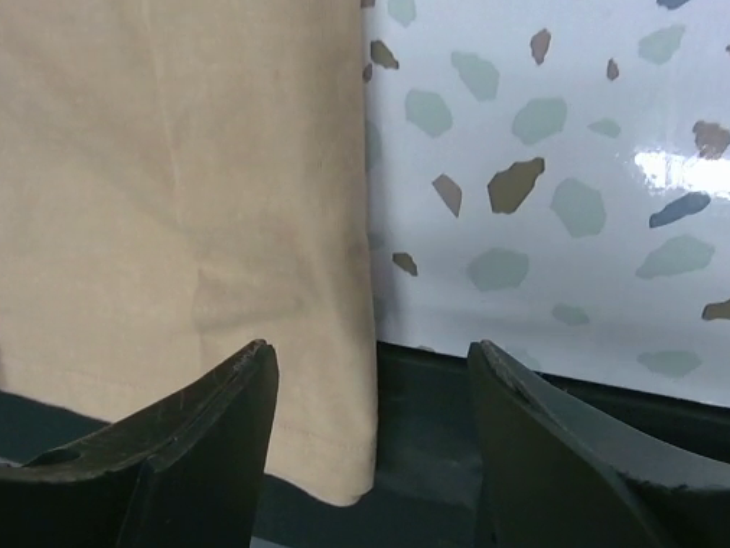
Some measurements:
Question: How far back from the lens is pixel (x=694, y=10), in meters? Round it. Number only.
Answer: 0.14

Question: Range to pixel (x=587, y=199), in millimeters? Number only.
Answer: 165

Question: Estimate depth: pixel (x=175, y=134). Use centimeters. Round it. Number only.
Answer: 20

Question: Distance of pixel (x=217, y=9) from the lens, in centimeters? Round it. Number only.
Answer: 18

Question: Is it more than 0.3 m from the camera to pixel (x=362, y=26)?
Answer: No

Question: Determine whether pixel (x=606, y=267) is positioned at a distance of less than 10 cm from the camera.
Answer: No

